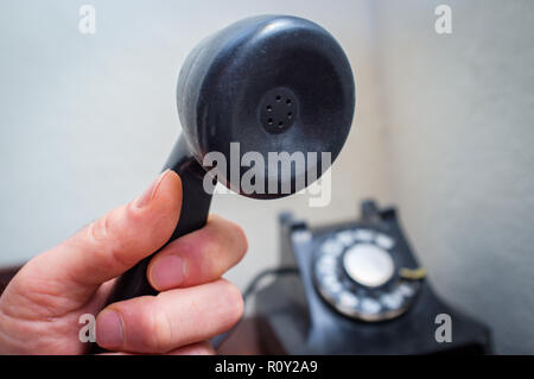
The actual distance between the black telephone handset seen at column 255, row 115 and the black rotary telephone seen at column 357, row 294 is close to 21.2 centimetres.
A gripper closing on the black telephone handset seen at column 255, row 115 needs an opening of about 7.8 centimetres.
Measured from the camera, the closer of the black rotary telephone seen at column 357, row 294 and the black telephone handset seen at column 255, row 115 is the black telephone handset.
